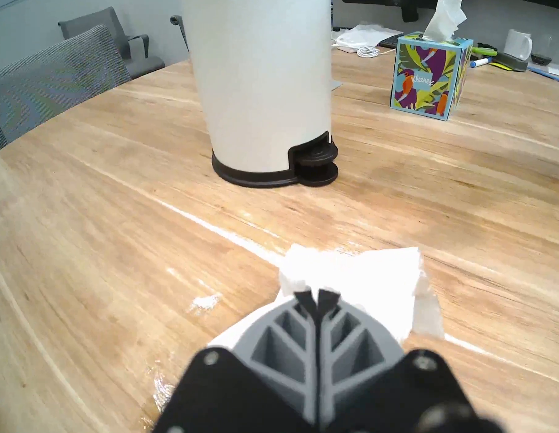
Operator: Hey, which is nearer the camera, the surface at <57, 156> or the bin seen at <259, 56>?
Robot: bin seen at <259, 56>
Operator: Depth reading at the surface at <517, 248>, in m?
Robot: 0.268
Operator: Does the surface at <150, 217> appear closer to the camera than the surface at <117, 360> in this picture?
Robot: no
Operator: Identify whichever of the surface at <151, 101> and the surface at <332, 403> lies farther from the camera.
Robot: surface at <151, 101>
